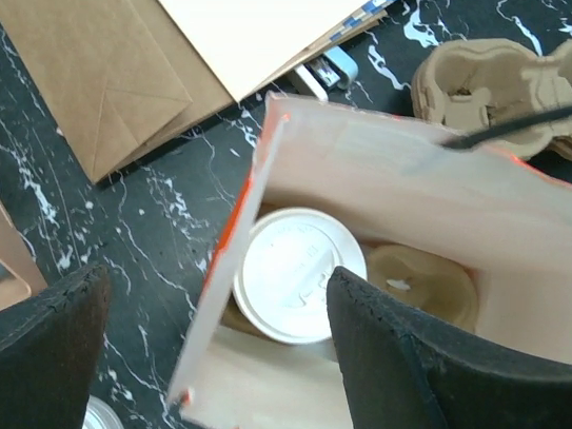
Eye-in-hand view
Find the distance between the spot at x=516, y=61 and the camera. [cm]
41 cm
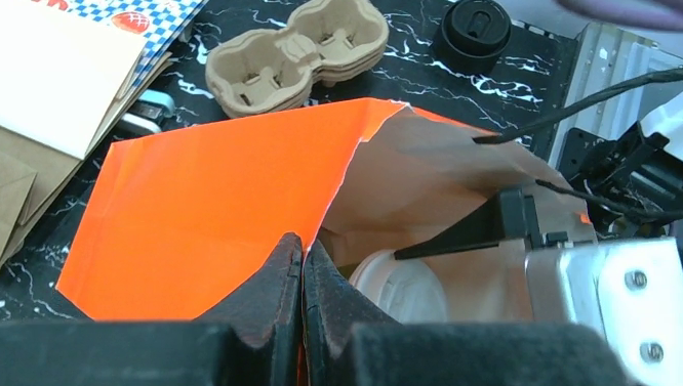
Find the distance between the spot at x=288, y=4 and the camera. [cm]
60 cm
